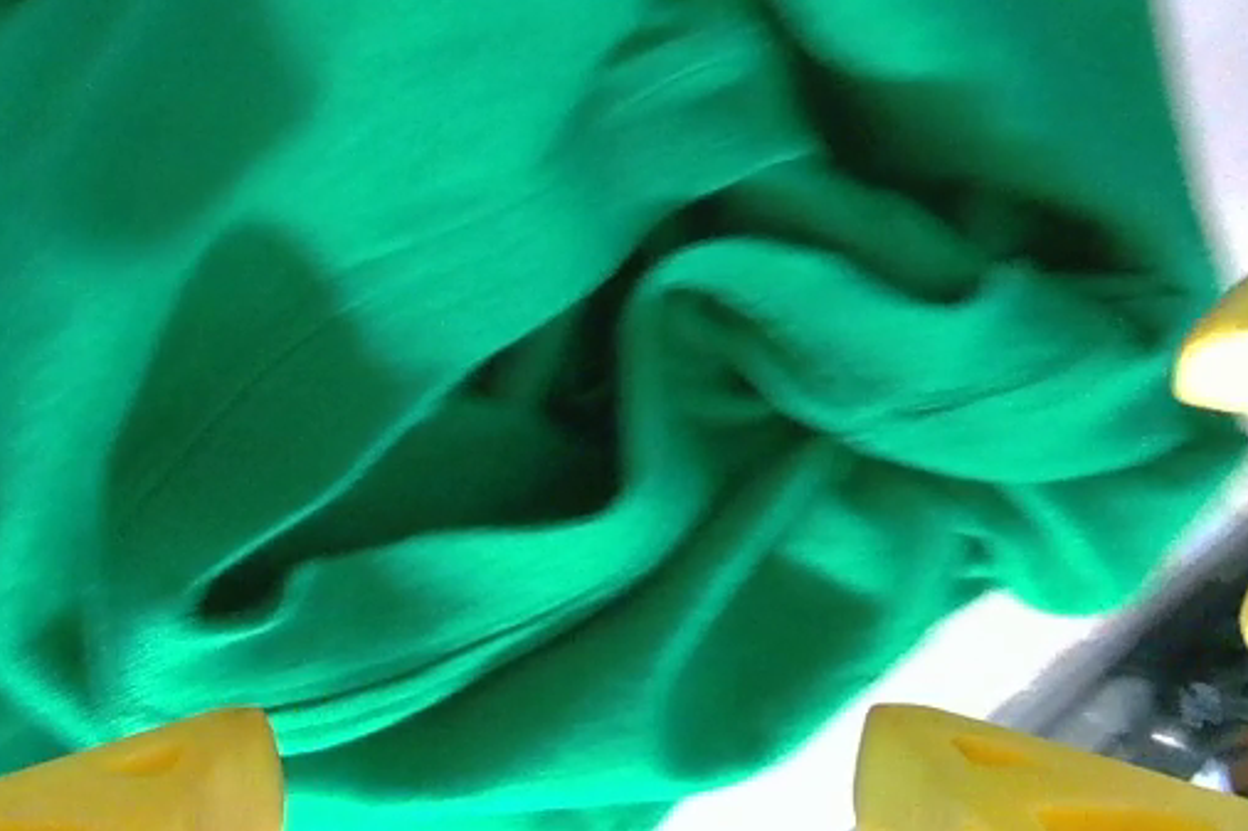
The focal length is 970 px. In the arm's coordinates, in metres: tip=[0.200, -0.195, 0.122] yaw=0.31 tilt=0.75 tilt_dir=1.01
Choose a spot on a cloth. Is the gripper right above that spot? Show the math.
Cloth: at (464, 287)
Spot straight below the gripper: (343, 643)
Offset right in the image ~ 0.016 m
Offset up in the image ~ 0.052 m
Image right, in the arm's axes = (cos(yaw), sin(yaw)) = (cos(0.31), sin(0.31)) = (0.952, 0.305)
Image up, in the arm's axes = (-sin(yaw), cos(yaw)) = (-0.305, 0.952)
Move = offset right * image right + offset up * image up = 0.016 * (0.952, 0.305) + 0.052 * (-0.305, 0.952) = (-0.001, 0.054) m
New position = tip + move = (0.200, -0.195) + (-0.001, 0.054) = (0.199, -0.141) m
Distance to move = sqrt((-0.001)**2 + 0.054**2) = 0.054 m
Lined up (within 0.02 m)? 0.054 >= 0.02, so no
